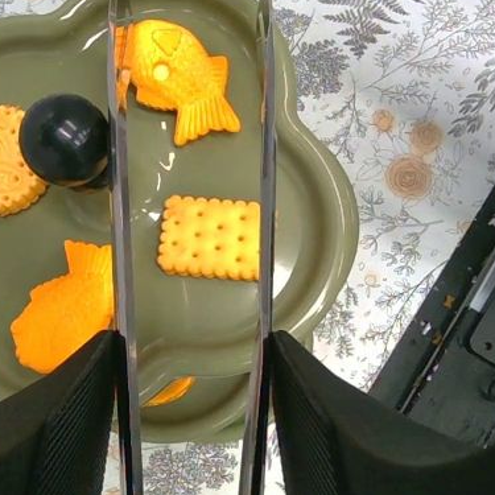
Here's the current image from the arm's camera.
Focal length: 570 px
Hit the black knob sideways toward the nearest side edge of the frame. Which way is that, left or right? Format: JSON Answer: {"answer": "left"}
Suppose the square biscuit was accidentally set down in the black knob's spot. To return it, should it go left or right in this view? Format: JSON Answer: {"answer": "right"}
